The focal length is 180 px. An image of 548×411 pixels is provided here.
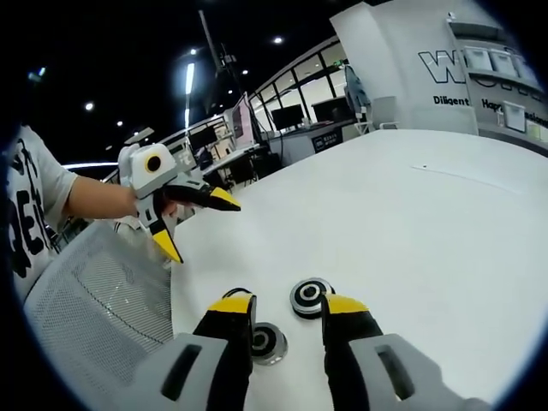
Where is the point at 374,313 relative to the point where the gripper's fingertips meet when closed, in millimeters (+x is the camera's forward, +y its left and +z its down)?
(6, -81, 33)

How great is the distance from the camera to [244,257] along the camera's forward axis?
0.28 m

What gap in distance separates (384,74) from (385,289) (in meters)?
2.51

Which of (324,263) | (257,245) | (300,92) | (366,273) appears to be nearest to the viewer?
(366,273)

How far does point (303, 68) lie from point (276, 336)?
4228 millimetres

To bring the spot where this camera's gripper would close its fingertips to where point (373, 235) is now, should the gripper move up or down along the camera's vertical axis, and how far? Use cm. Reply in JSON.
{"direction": "up", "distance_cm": 2.8}

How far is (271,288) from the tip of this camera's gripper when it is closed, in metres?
0.09

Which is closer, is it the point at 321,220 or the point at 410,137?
the point at 321,220

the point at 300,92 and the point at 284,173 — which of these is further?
the point at 300,92

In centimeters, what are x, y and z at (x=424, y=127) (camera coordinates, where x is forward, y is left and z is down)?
(147.1, -166.6, -97.6)

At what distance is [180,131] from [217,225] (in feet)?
16.82

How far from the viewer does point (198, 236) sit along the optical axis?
1.322ft

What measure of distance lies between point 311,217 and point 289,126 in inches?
94.08

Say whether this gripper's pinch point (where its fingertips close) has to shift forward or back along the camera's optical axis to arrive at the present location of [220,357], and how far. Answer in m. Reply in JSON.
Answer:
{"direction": "back", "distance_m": 0.077}

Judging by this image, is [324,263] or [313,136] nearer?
[324,263]

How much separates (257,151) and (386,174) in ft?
1.81

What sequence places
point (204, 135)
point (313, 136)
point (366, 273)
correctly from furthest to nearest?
point (204, 135) → point (313, 136) → point (366, 273)

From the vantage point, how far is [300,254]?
243 mm

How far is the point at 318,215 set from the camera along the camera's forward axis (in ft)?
1.04

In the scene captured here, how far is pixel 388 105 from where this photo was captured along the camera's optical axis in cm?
169.8

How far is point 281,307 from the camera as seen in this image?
17.5 centimetres

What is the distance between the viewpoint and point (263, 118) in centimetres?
452.9

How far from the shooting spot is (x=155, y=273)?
26.6 centimetres

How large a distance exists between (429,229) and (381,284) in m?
0.11

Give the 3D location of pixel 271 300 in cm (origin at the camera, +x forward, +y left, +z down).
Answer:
(18.7, 1.2, 10.2)

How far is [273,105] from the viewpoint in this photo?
4.23m

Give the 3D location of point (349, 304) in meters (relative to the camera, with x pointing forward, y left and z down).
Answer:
(0.077, -0.034, 0.047)
